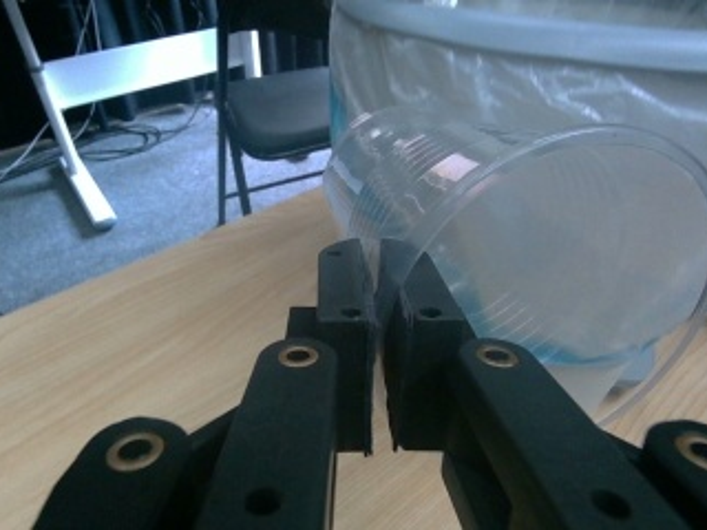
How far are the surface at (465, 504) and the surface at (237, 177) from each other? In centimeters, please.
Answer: 102.6 cm
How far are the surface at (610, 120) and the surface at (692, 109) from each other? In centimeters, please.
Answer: 2.4 cm
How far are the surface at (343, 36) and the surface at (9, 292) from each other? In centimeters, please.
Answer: 139.4 cm
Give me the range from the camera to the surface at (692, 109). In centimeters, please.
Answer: 15.9 cm
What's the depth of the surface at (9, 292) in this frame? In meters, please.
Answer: 1.231 m
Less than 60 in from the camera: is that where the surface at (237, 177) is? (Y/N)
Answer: Y
